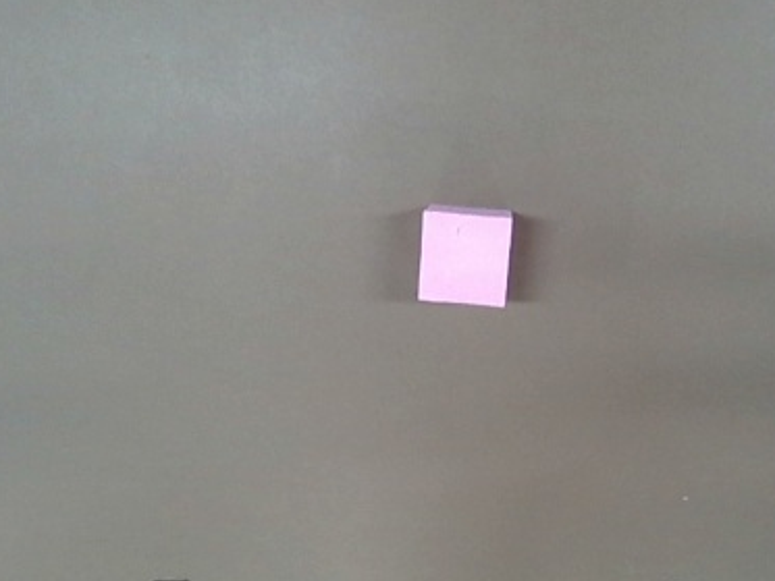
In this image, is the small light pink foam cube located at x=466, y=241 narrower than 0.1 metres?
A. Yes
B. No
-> A.
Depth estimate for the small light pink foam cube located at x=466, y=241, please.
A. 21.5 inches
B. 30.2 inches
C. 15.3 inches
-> A.
